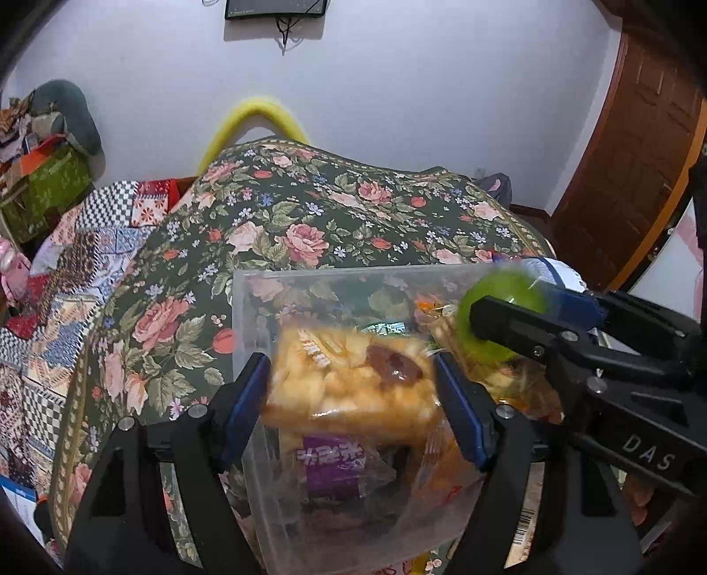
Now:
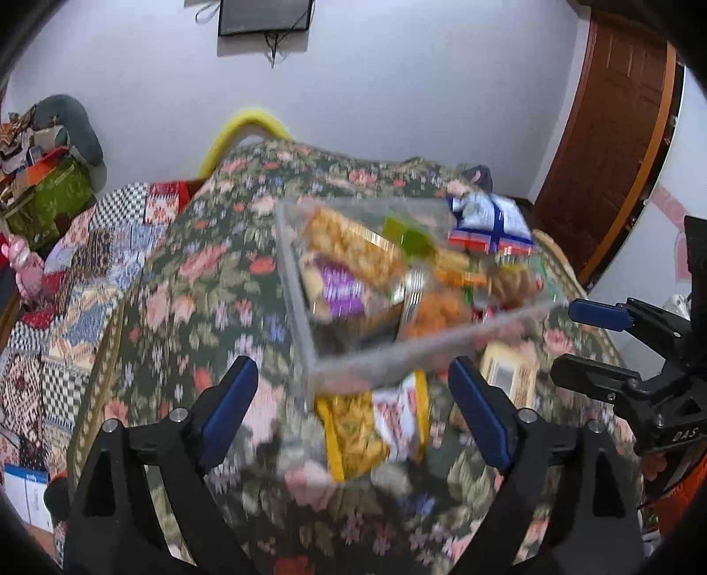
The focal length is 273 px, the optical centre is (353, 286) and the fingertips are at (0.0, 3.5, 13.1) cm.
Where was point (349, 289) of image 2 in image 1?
[337, 452]
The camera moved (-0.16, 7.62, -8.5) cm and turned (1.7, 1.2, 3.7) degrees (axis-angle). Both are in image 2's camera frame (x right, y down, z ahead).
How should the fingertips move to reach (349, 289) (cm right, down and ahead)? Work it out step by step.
Match in image 1: (337, 452)
Lens distortion: too large to triangulate
Estimated depth: about 18.7 cm
Right of the camera = (x - centre x) * depth / focal length = (349 - 353) * 18.7 / 273 = -0.3 cm
Down from the camera = (y - centre y) * depth / focal length = (289 - 286) * 18.7 / 273 = 0.2 cm
Offset = (right, down, depth) - fingertips = (-0.3, 0.2, 18.7) - (0.0, 3.5, 13.1) = (-0.3, -3.3, 5.6) cm
Would the fingertips close on that exact spot? no
